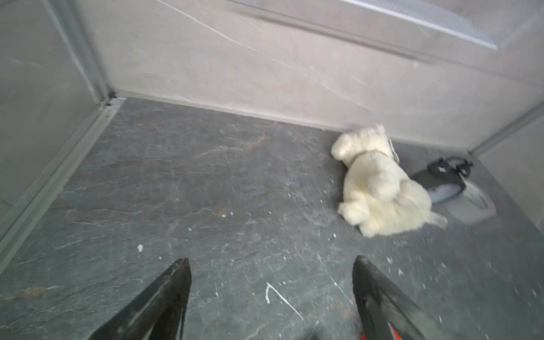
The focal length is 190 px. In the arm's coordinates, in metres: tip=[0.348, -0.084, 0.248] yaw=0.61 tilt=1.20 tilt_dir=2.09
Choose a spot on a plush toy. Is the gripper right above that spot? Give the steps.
Plush toy: at (380, 199)
Where the gripper would land: (235, 316)
Error right in the picture ≈ 0.218 m
Error up in the picture ≈ 0.144 m
Picture right, in the arm's axes = (cos(yaw), sin(yaw)) = (cos(0.61), sin(0.61)) = (0.820, 0.573)
Picture up, in the arm's axes = (-sin(yaw), cos(yaw)) = (-0.573, 0.820)
Move = error right · picture right + error up · picture up = 0.218 · (0.820, 0.573) + 0.144 · (-0.573, 0.820) = (0.096, 0.243) m
Goal = tip + move = (0.348, -0.084) + (0.096, 0.243) = (0.444, 0.159) m
Distance to move = √(0.096² + 0.243²) = 0.261 m
Lined up (within 0.02 m)? 0.261 ≥ 0.02, so no
